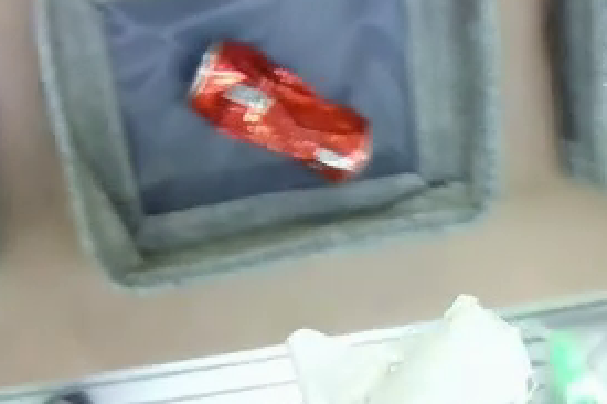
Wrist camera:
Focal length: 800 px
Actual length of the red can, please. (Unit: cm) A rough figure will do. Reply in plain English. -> close to 13 centimeters
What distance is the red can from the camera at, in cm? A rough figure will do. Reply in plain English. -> About 52 centimeters.
